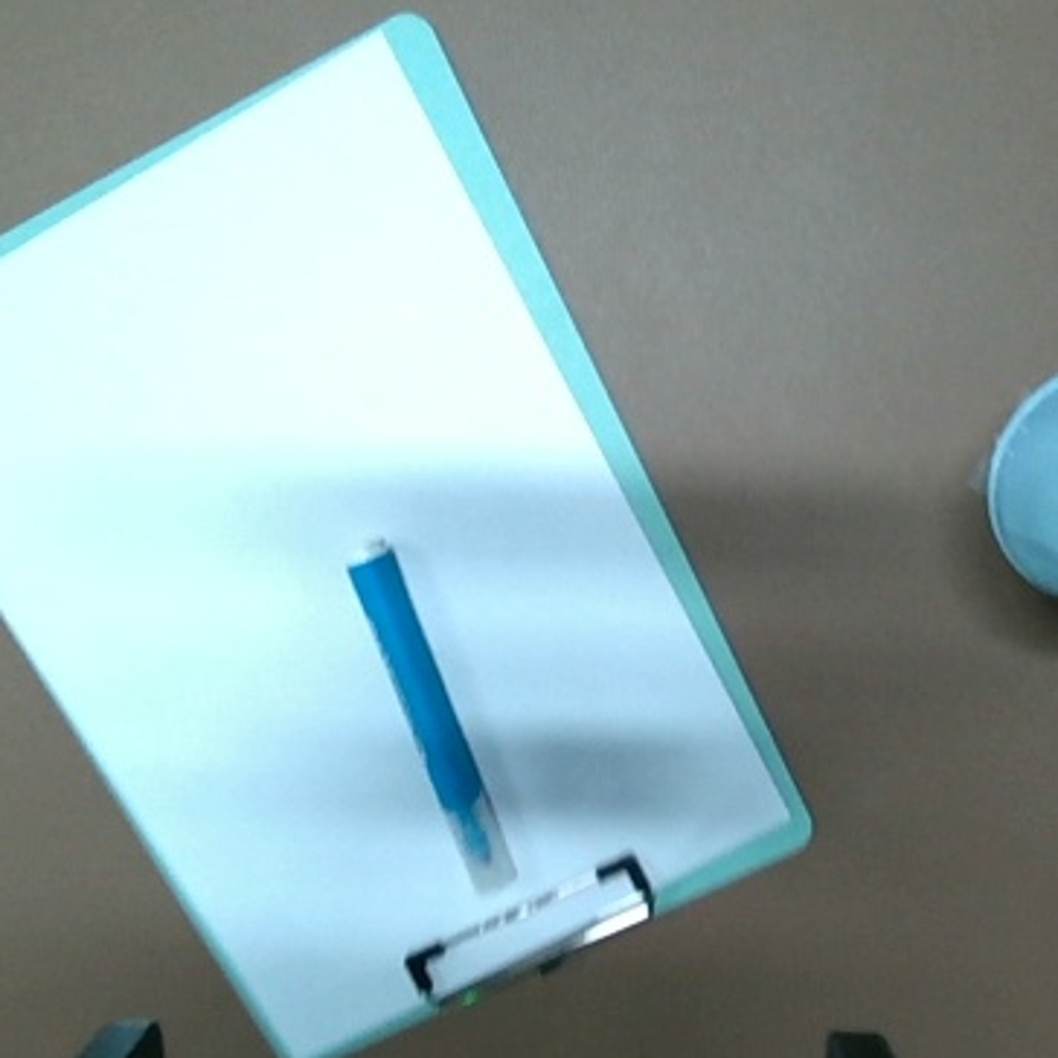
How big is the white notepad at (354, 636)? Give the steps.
Physical span ≈ 28.4 cm
Opposite edges: (122, 172), (495, 918)
Apparent span = √((495 − 122)² + (918 − 172)²) = 834 px
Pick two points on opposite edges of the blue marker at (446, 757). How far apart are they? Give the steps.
Physical span ≈ 13.2 cm
Opposite edges: (366, 550), (495, 884)
Apparent span = √((495 − 366)² + (884 − 550)²) = 358 px
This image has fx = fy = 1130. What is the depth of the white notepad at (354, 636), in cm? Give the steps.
Distance from the camera = focal length × physical span / apparent span = 1130 × 28.4 / 834 = 38.5 cm
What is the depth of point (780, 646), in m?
0.397
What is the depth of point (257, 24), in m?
0.349
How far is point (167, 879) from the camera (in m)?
0.416
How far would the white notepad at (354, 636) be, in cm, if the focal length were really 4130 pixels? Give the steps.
Distance from the camera = focal length × physical span / apparent span = 4130 × 28.4 / 834 = 140.6 cm
